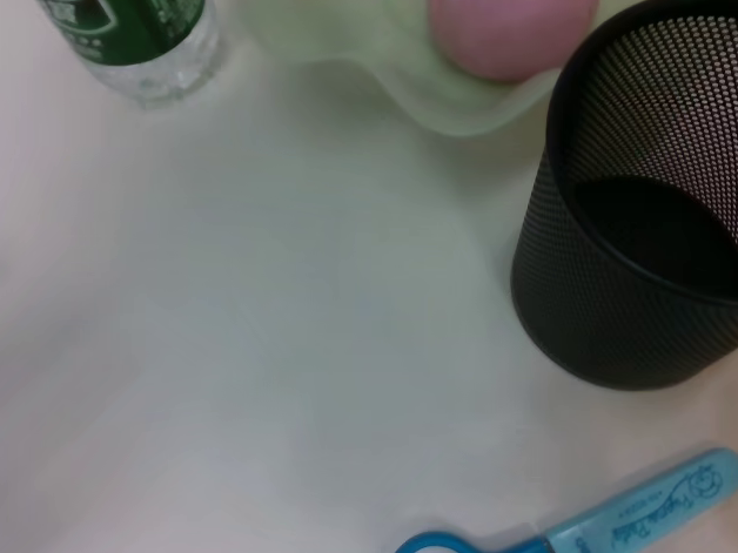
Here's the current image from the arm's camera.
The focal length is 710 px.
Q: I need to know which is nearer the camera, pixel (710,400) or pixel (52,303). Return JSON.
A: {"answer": "pixel (710,400)"}
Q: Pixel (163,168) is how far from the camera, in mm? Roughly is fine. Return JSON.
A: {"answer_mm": 296}
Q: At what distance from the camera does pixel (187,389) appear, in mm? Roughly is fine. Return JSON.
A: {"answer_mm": 262}
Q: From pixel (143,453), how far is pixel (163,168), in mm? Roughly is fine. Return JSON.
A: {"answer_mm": 115}
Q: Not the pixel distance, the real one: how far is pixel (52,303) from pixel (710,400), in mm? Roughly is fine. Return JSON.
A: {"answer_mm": 244}
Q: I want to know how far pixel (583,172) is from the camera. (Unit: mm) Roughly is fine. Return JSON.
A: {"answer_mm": 255}
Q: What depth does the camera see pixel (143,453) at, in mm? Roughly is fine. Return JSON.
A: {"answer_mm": 255}
